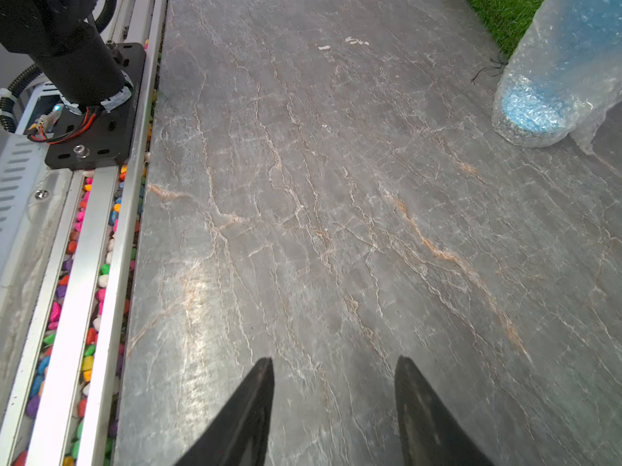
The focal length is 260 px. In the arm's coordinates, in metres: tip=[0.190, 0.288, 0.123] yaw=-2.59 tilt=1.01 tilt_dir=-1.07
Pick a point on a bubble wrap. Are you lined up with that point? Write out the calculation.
Bubble wrap: pixel (593, 47)
Where the gripper would land if it went straight down: (322, 386)
Offset right in the image ≈ 0.220 m
Offset up in the image ≈ 0.232 m
Image right, in the arm's axes = (cos(yaw), sin(yaw)) = (cos(-2.59), sin(-2.59)) = (-0.852, -0.524)
Image up, in the arm's axes = (-sin(yaw), cos(yaw)) = (0.524, -0.852)
Move = offset right * image right + offset up * image up = 0.220 * (-0.852, -0.524) + 0.232 * (0.524, -0.852) = (-0.066, -0.313) m
New position = tip + move = (0.190, 0.288) + (-0.066, -0.313) = (0.124, -0.025) m
Length of the move = sqrt((-0.066)^2 + (-0.313)^2) = 0.320 m
Lined up (within 0.02 m)? 0.320 >= 0.02, so no
